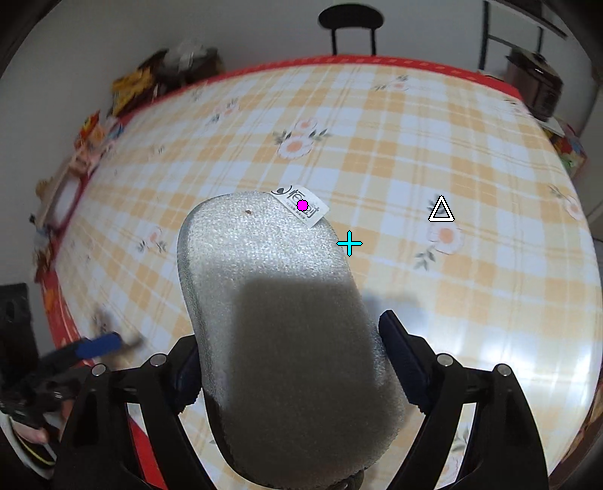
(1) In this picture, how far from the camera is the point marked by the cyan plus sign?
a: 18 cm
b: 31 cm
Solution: a: 18 cm
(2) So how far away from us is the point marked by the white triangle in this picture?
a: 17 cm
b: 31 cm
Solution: a: 17 cm
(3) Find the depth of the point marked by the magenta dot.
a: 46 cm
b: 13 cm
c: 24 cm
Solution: b: 13 cm
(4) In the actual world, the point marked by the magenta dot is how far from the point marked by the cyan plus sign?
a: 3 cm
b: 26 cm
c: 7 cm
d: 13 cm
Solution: c: 7 cm
